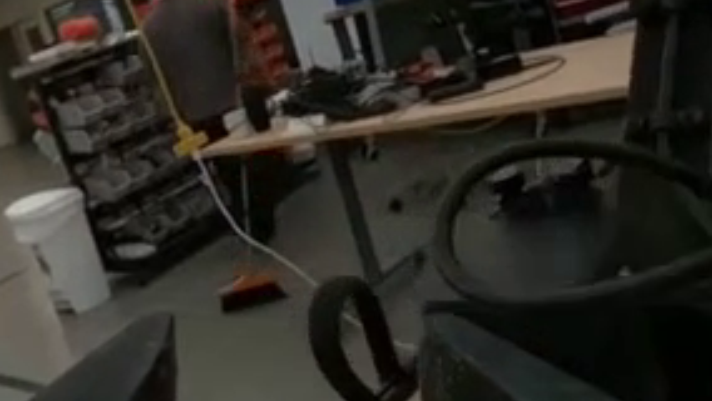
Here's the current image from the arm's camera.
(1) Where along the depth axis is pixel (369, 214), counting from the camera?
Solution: 393 cm.
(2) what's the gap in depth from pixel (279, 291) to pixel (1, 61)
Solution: 180 cm.
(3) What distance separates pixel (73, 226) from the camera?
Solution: 380 cm.
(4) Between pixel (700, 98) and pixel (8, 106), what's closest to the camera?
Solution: Pixel (700, 98).
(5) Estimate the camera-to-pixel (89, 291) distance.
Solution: 387 cm.
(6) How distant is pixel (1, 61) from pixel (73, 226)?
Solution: 207 cm.
